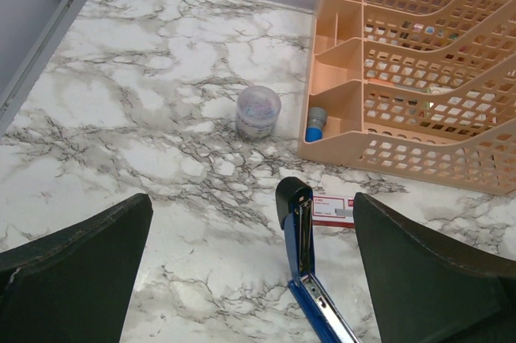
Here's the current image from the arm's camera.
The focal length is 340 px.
* **fingertips → the stapler:** 15.5 cm
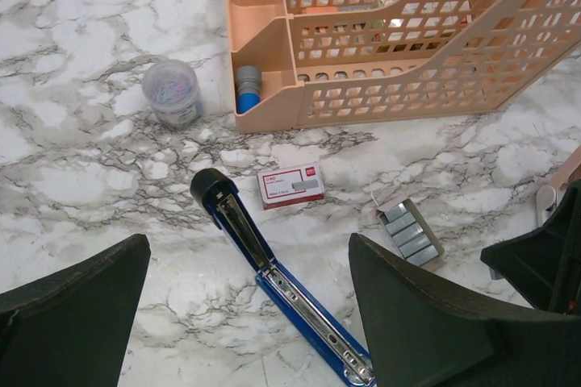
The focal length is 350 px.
* **fingertips → the red-and-white box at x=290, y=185:** 23.4 cm
